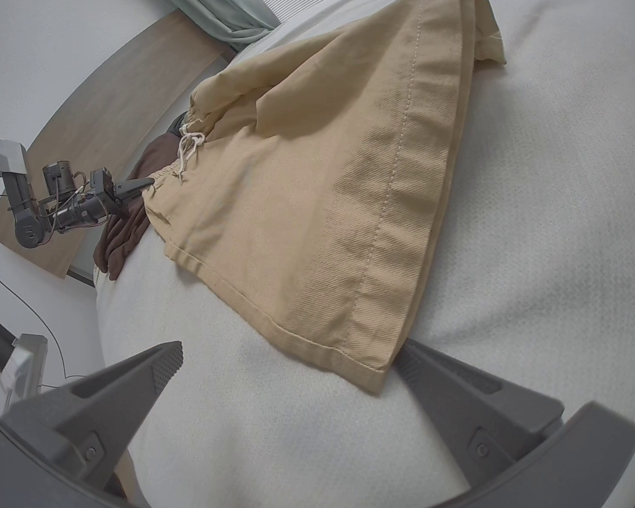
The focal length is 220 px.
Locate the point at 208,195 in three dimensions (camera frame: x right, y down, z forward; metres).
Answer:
(-0.101, -0.054, 0.186)

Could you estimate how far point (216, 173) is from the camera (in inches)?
7.94

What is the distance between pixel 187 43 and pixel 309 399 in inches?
57.70

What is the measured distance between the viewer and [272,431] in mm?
84

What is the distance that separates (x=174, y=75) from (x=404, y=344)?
1309 millimetres

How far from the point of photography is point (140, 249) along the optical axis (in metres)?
0.306

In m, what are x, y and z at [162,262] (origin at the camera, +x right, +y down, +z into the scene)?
(-0.183, 0.013, 0.225)

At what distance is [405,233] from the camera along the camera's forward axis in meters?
0.084

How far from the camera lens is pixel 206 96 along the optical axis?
22.7cm

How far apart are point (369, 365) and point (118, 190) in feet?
1.412

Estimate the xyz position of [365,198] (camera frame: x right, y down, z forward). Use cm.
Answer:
(2.1, -2.3, 9.3)

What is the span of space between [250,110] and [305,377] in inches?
10.41

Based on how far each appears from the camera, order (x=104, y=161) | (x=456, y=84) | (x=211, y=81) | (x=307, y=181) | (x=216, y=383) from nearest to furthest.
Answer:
1. (x=456, y=84)
2. (x=216, y=383)
3. (x=307, y=181)
4. (x=211, y=81)
5. (x=104, y=161)

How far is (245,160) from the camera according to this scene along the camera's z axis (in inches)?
7.31

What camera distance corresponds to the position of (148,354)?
0.064 metres

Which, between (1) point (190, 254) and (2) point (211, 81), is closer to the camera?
(1) point (190, 254)

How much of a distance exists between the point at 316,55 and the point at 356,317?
0.169m

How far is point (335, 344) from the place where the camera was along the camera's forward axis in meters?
0.089

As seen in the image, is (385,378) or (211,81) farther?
(211,81)

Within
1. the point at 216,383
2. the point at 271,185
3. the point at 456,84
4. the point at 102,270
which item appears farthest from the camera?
the point at 102,270

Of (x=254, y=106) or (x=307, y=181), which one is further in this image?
(x=254, y=106)

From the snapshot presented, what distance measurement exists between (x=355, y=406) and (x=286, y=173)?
149 mm

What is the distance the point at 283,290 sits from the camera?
4.41 inches
